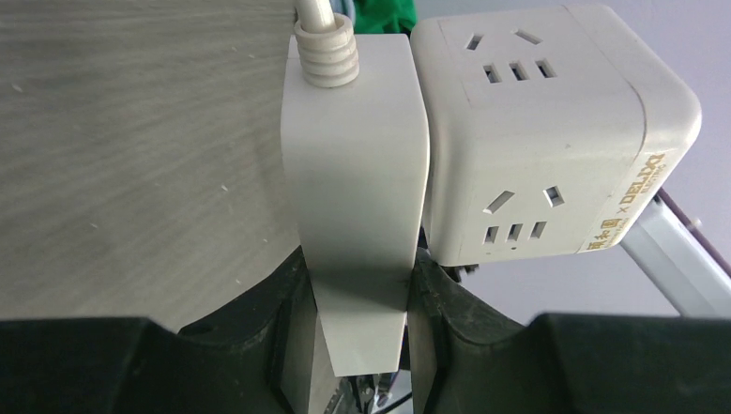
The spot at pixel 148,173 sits 23.4 cm from the camera.
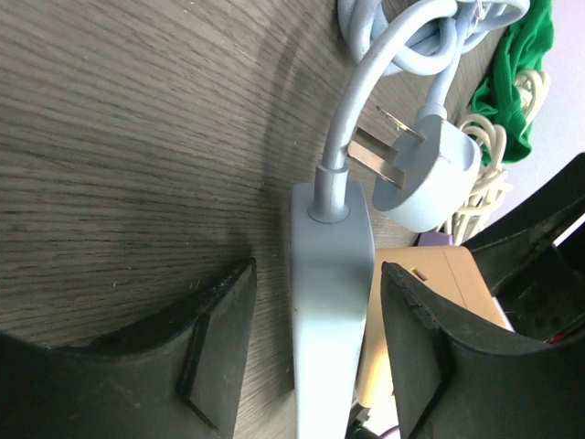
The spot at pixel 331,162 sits 12.1 cm from the camera.
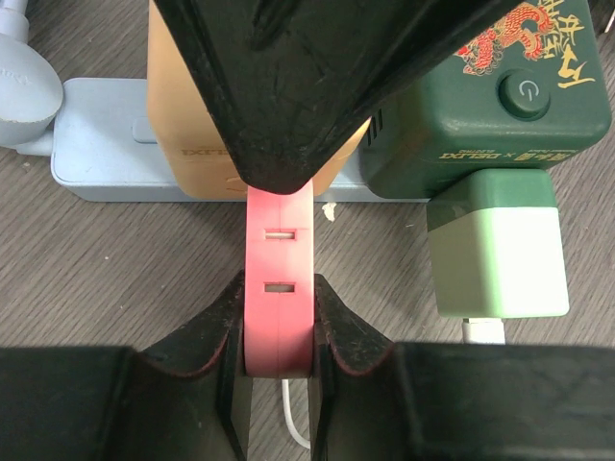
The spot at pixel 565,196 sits 21.2 cm from the camera.
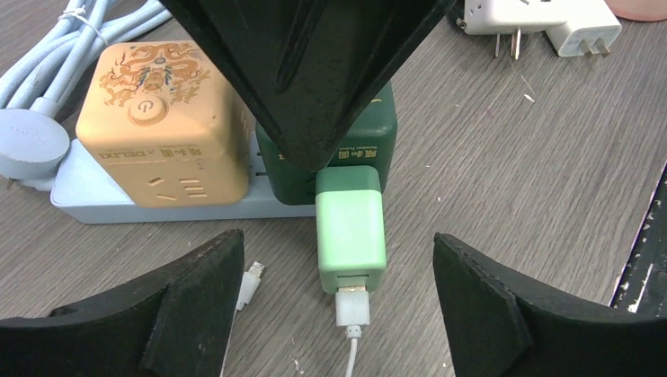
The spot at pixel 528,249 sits 21.6 cm from the camera.
